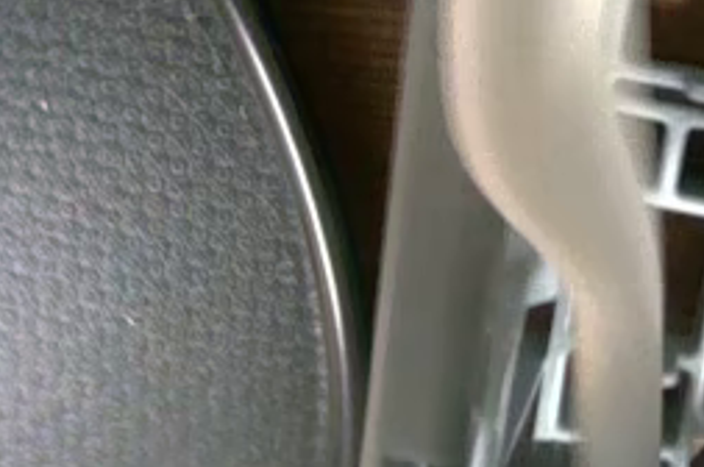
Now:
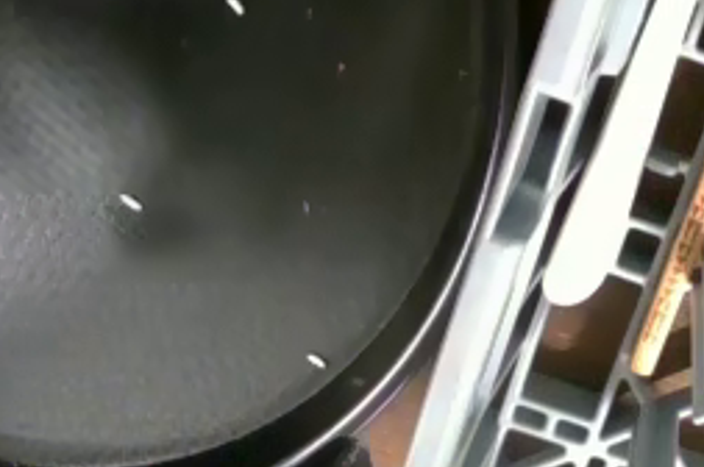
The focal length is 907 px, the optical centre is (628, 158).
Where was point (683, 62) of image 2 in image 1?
[660, 213]
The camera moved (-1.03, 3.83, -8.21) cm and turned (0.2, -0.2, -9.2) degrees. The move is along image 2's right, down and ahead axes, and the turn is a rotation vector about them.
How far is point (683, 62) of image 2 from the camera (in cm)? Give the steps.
Match in image 1: (660, 213)
Lens distortion: small
With the camera's turn undone = (660, 213) rotated by (-0.2, 0.2, 9.2) degrees = (654, 221)
Parallax in y = 221 − 62 = 159 px
Pixels from centre = 221 − 158 = 63 px
Depth = (focal length × move down − pixels from centre × move ahead) / parallax = (907 × 3.83 − 63 × (-8.21)) / 159 = (3473.81 − (-517.23)) / 159 = 3991.04 / 159 = 25.1 cm
